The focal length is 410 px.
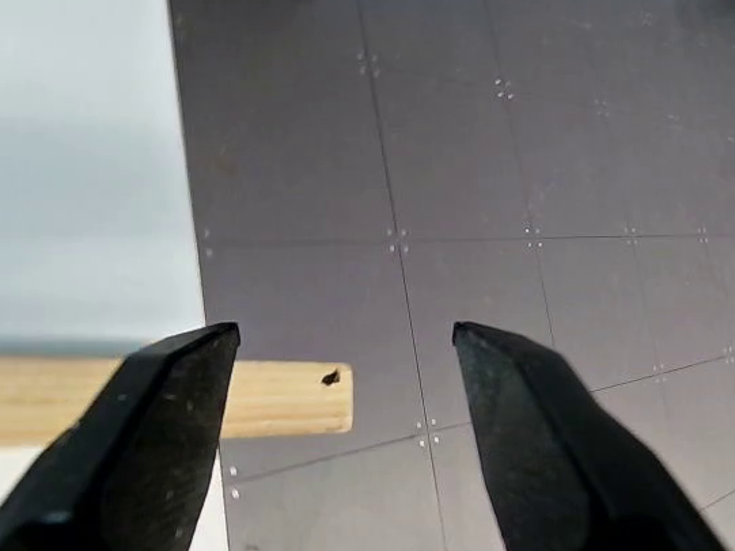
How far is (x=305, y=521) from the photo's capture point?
30.96 inches

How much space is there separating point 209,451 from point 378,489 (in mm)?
883

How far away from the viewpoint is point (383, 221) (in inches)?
38.35

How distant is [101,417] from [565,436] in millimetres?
66

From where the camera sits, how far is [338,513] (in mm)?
815

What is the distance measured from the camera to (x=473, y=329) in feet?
0.309

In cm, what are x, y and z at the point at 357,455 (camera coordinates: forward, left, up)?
(85.0, 2.0, -38.4)

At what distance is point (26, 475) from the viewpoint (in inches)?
2.02

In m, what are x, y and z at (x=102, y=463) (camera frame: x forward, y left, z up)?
(0.052, 0.035, -0.025)

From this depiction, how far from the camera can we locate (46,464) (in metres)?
0.052

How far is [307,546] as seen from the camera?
782 mm

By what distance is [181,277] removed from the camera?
143mm

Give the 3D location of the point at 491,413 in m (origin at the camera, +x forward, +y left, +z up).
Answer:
(0.079, -0.024, -0.027)

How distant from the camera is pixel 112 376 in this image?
0.064 meters

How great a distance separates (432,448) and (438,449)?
1.5 centimetres
